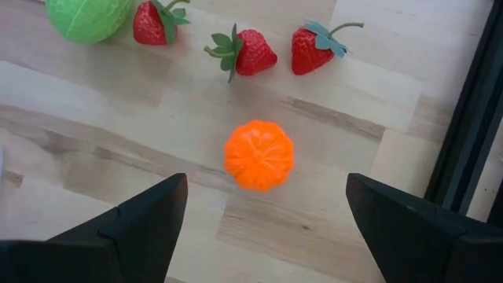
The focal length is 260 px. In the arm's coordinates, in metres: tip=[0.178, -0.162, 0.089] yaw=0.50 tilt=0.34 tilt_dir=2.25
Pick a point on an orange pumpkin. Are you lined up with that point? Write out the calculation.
Orange pumpkin: pixel (259, 145)
Spot straight below the gripper: (272, 166)
Offset right in the image ≈ -0.008 m
Offset up in the image ≈ 0.014 m
Image right, in the arm's axes = (cos(yaw), sin(yaw)) = (cos(0.50), sin(0.50)) = (0.878, 0.479)
Image up, in the arm's axes = (-sin(yaw), cos(yaw)) = (-0.479, 0.878)
Move = offset right × image right + offset up × image up = -0.008 × (0.878, 0.479) + 0.014 × (-0.479, 0.878) = (-0.014, 0.008) m
Target = tip + move = (0.178, -0.162) + (-0.014, 0.008) = (0.164, -0.154) m
Length of the move = √((-0.014)² + 0.008²) = 0.016 m
Lined up (within 0.02 m)? 0.016 < 0.02, so yes
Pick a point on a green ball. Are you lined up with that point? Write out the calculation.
Green ball: pixel (86, 20)
Spot straight below the gripper: (272, 166)
Offset right in the image ≈ -0.125 m
Offset up in the image ≈ 0.099 m
Image right, in the arm's axes = (cos(yaw), sin(yaw)) = (cos(0.50), sin(0.50)) = (0.878, 0.479)
Image up, in the arm's axes = (-sin(yaw), cos(yaw)) = (-0.479, 0.878)
Move = offset right × image right + offset up × image up = -0.125 × (0.878, 0.479) + 0.099 × (-0.479, 0.878) = (-0.157, 0.027) m
Target = tip + move = (0.178, -0.162) + (-0.157, 0.027) = (0.021, -0.135) m
Length of the move = √((-0.157)² + 0.027²) = 0.159 m
Lined up (within 0.02 m)? 0.159 ≥ 0.02, so no
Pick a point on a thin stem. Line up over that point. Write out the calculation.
Thin stem: pixel (346, 24)
Spot straight below the gripper: (272, 166)
Offset right in the image ≈ 0.061 m
Offset up in the image ≈ 0.109 m
Image right, in the arm's axes = (cos(yaw), sin(yaw)) = (cos(0.50), sin(0.50)) = (0.878, 0.479)
Image up, in the arm's axes = (-sin(yaw), cos(yaw)) = (-0.479, 0.878)
Move = offset right × image right + offset up × image up = 0.061 × (0.878, 0.479) + 0.109 × (-0.479, 0.878) = (0.001, 0.125) m
Target = tip + move = (0.178, -0.162) + (0.001, 0.125) = (0.179, -0.037) m
Length of the move = √(0.001² + 0.125²) = 0.125 m
Already lined up (within 0.02 m)? 0.125 ≥ 0.02, so no
